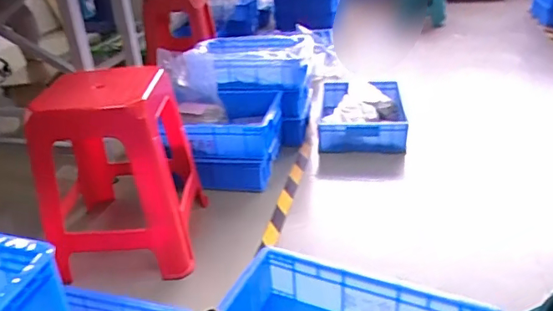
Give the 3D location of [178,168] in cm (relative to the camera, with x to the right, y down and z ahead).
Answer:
(-27.7, 3.6, 133.7)

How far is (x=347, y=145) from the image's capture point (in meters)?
1.559

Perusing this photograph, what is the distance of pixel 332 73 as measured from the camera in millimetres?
2184

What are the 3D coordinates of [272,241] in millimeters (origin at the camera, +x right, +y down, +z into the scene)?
(-10, 220, 1229)

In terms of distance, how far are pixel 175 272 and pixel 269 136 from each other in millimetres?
511

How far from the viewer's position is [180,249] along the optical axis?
3.699 feet

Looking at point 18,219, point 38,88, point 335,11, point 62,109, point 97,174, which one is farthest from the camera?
point 335,11

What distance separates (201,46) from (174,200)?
779 mm

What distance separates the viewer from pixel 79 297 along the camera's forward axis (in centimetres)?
93.3

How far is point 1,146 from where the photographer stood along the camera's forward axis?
1471mm

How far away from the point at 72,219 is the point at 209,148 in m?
0.469

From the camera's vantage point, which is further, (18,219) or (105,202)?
(18,219)

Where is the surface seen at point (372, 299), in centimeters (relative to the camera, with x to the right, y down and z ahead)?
(16.1, 24.4, 81.8)

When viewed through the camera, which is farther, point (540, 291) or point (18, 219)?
point (18, 219)

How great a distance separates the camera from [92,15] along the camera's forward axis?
100.30 inches

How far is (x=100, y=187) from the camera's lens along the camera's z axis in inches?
53.89

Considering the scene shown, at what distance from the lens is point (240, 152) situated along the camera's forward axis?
139.2 centimetres

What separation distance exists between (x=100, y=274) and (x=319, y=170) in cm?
73.7

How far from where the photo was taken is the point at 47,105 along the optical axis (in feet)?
3.104

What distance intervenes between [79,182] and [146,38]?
0.944 metres

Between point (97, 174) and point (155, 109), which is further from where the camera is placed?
point (97, 174)

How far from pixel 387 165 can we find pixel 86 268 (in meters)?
0.950

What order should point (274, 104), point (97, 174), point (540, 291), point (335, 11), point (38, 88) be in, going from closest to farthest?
point (540, 291) < point (97, 174) < point (274, 104) < point (38, 88) < point (335, 11)
